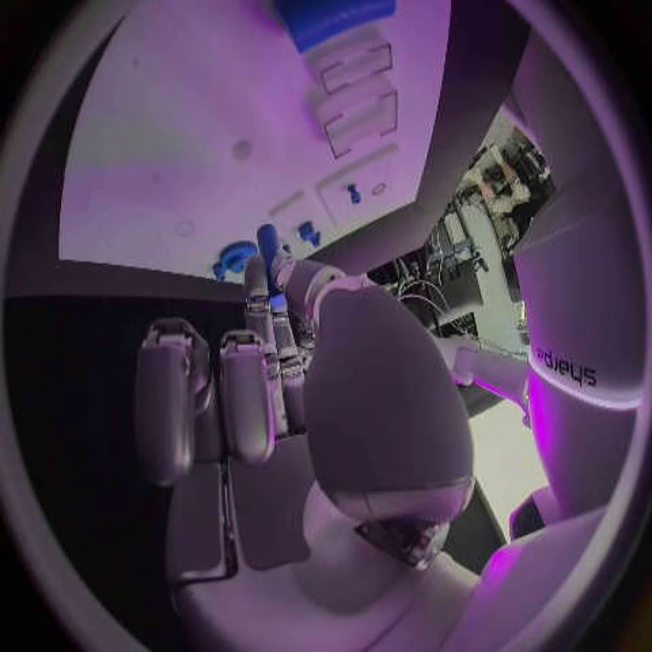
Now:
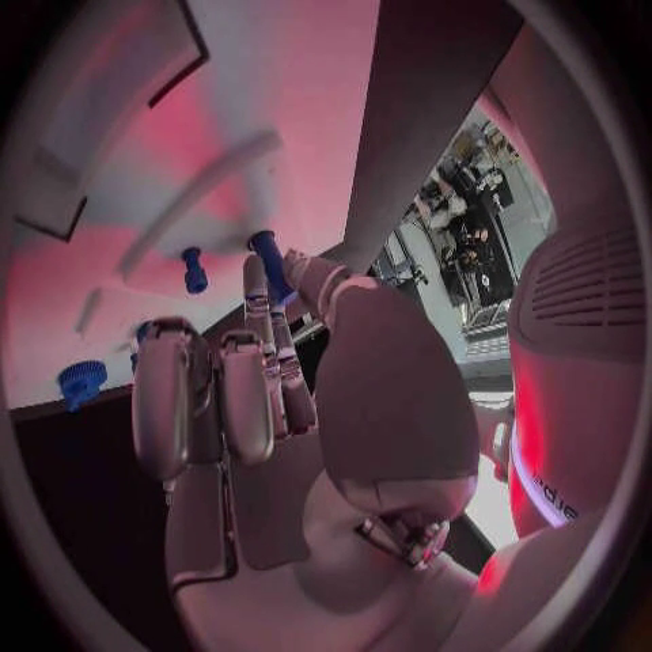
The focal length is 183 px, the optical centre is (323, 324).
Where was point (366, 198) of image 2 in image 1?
[430, 174]
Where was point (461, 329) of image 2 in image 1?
[516, 326]
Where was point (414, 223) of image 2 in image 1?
[477, 205]
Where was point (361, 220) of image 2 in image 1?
[427, 188]
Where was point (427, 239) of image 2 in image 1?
[489, 224]
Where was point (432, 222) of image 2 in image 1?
[495, 206]
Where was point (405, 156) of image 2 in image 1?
[452, 152]
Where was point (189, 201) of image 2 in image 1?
[362, 162]
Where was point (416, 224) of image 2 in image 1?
[479, 207]
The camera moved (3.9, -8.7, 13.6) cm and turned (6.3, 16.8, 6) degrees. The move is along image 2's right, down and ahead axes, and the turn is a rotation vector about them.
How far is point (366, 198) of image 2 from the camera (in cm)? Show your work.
In image 1: (430, 174)
Lens distortion: too large to triangulate
Depth ≈ 16.8 cm
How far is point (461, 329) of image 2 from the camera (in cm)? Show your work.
In image 1: (516, 326)
Lens distortion: too large to triangulate
Depth ≈ 268.6 cm
